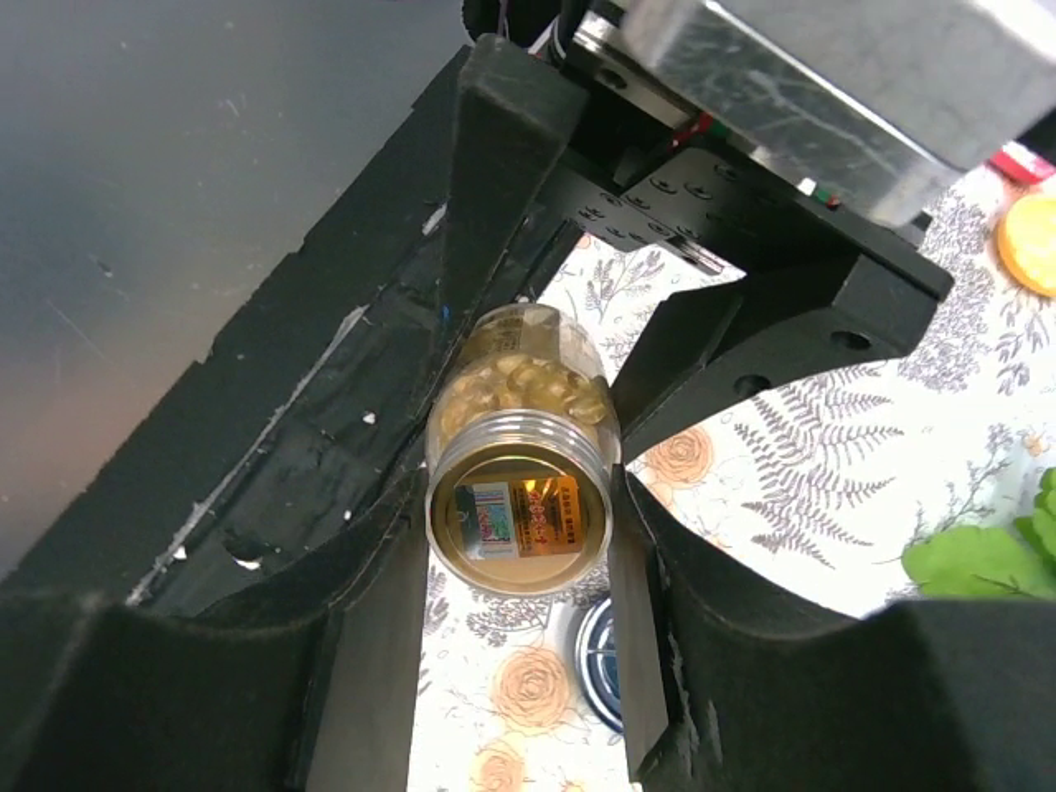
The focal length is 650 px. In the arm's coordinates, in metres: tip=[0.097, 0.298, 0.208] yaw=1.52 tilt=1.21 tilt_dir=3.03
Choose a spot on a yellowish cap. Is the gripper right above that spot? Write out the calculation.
Yellowish cap: at (515, 517)
Going straight down, the gripper lands at: (522, 486)
Offset right in the image ≈ -0.003 m
Offset up in the image ≈ -0.009 m
Image right, in the arm's axes = (cos(yaw), sin(yaw)) = (cos(1.52), sin(1.52)) = (0.051, 0.999)
Image up, in the arm's axes = (-sin(yaw), cos(yaw)) = (-0.999, 0.051)
Move = offset right * image right + offset up * image up = -0.003 * (0.051, 0.999) + (-0.009) * (-0.999, 0.051) = (0.009, -0.003) m
Target = tip + move = (0.097, 0.298) + (0.009, -0.003) = (0.106, 0.295) m
Distance to move = sqrt(0.009^2 + (-0.003)^2) = 0.009 m
Lined up (within 0.02 m)? 0.009 < 0.02, so yes
